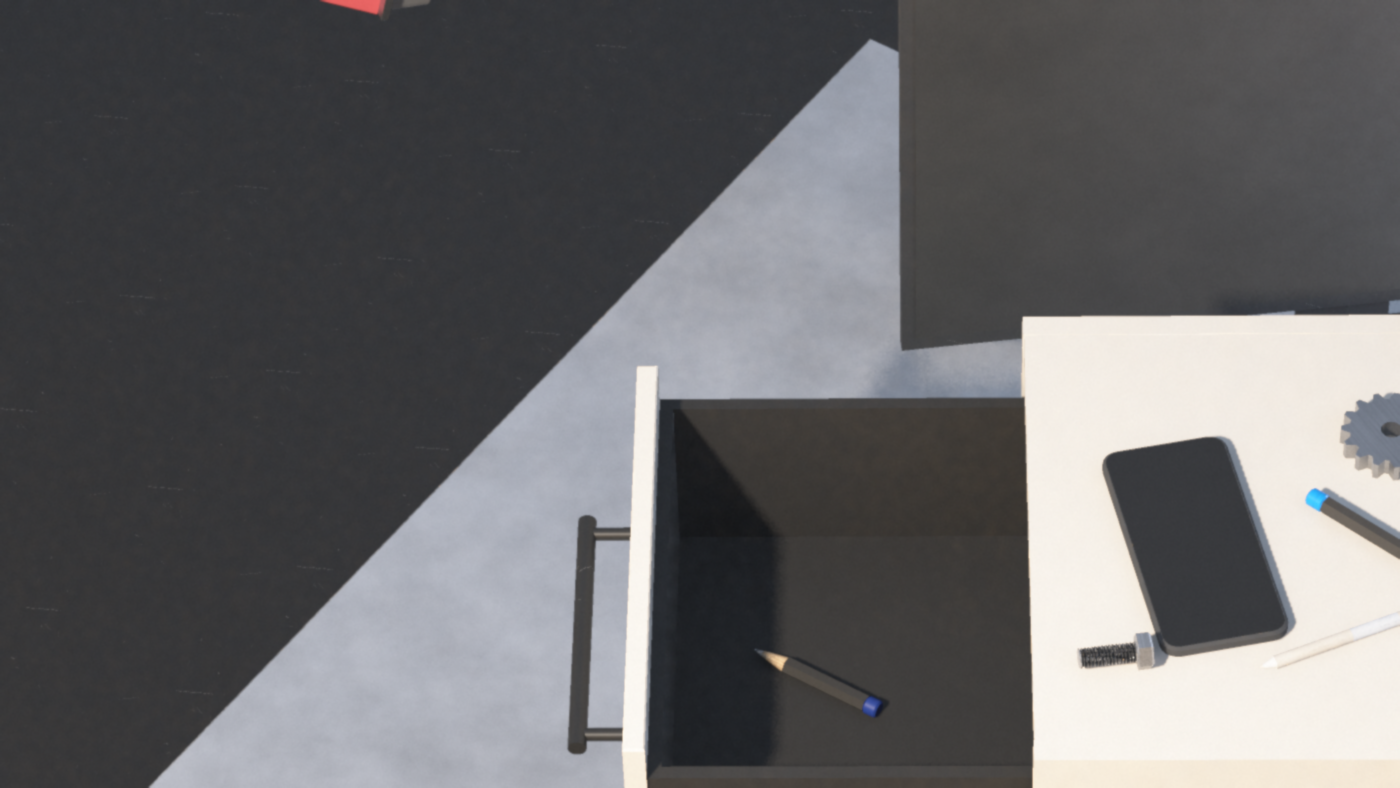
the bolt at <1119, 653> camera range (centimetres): 297
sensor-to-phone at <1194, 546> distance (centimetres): 303
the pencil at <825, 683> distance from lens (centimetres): 317
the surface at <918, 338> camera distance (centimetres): 343
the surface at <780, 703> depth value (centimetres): 317
